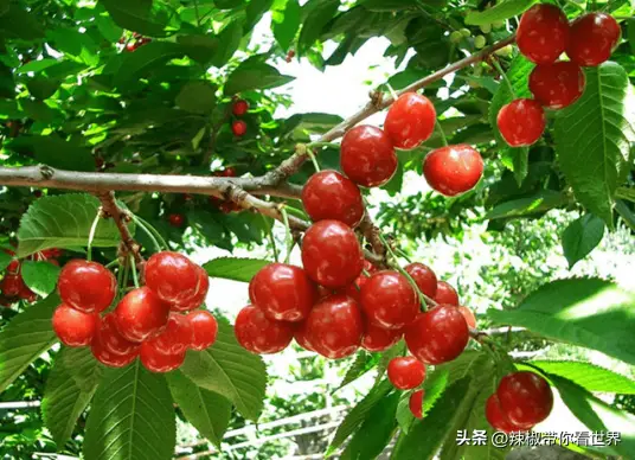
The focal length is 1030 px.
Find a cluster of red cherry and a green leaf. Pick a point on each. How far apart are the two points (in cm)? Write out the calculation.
Cluster of red cherry: at (136, 313), depth ≈ 36.7 cm
Green leaf: at (64, 224), depth ≈ 39.9 cm
Difference across the image ≈ 4.6 cm
Depth difference = 39.9 - 36.7 = 3.2 cm
Total distance = sqrt(difference across the image^2 + depth difference^2) = sqrt(4.6^2 + 3.2^2) = 5.6 cm
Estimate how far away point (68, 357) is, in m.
0.42
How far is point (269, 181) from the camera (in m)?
0.35
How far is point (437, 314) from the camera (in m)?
0.34
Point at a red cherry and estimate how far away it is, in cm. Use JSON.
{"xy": [283, 292], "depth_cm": 32.8}
